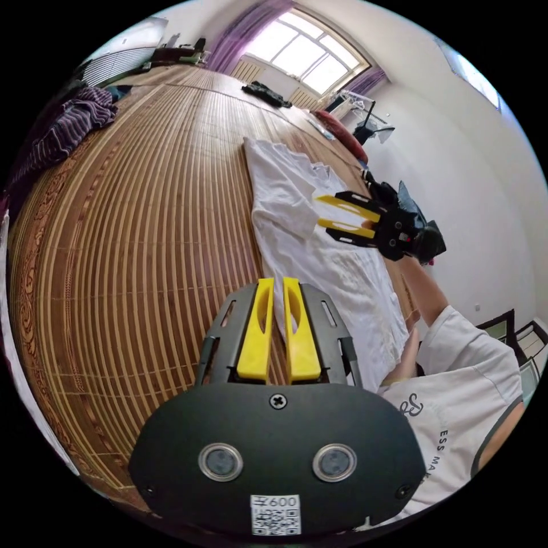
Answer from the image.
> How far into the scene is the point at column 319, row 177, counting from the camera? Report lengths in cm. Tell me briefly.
It's 94.0 cm away.
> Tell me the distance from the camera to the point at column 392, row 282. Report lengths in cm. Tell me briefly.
That's 119.4 cm.
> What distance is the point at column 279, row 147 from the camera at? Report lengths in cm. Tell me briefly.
Roughly 78.1 cm.
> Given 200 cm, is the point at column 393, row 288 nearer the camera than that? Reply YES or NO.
YES
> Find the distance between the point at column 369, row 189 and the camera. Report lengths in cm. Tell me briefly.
165.2 cm, roughly.
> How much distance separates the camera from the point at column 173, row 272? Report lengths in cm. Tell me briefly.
Depth: 31.3 cm.
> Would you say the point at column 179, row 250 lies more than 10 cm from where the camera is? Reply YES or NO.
YES
